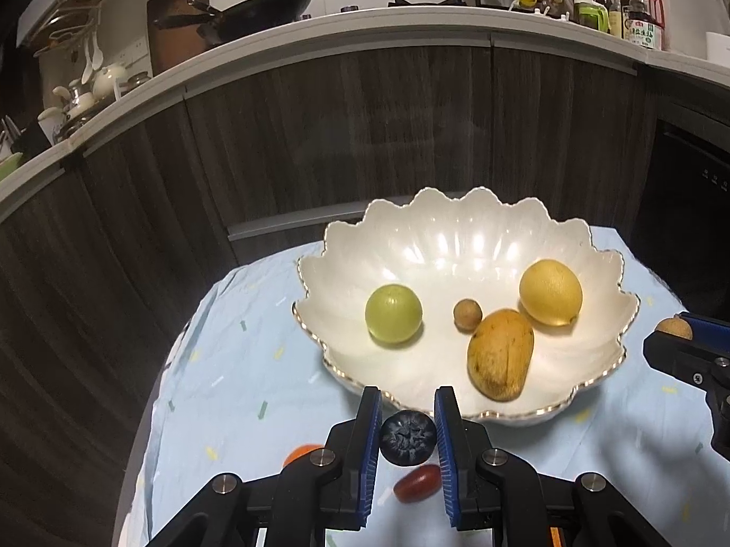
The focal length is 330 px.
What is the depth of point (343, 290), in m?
0.297
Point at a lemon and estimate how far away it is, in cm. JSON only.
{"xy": [550, 294], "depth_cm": 25.0}
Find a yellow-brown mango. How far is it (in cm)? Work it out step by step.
Pixel: (500, 353)
Endpoints: (468, 346), (530, 362)
Span in pixels = sqrt((530 - 468)^2 + (362 - 346)^2) = 64 px
Real span: about 4.7 cm
Distance = focal length * real span / span in pixels = 330 * 4.7 / 64 = 24.2 cm
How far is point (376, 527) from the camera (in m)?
0.171
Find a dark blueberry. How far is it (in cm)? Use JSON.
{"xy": [407, 437], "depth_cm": 10.6}
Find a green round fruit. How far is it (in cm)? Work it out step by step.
Pixel: (393, 313)
Endpoints: (393, 283), (393, 348)
Span in pixels = 348 - 283 = 65 px
Real span: about 5.3 cm
Distance = focal length * real span / span in pixels = 330 * 5.3 / 65 = 26.9 cm
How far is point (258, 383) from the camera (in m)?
0.255
